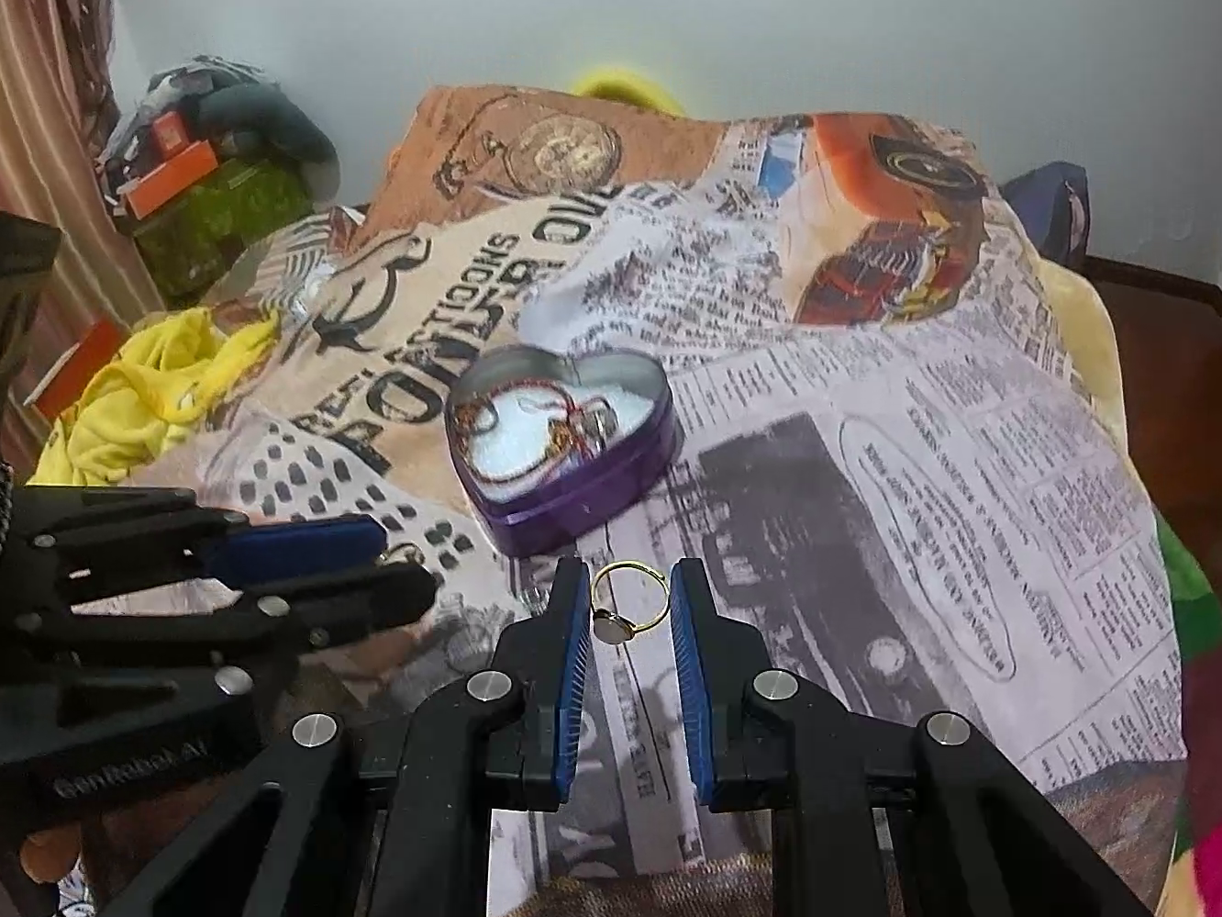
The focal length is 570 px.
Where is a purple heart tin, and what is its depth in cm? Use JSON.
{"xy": [580, 507], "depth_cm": 21.7}
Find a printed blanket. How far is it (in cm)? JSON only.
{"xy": [915, 429], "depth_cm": 22.9}
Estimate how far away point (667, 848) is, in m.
0.126
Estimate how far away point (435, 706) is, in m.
0.071
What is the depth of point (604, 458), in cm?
21.4
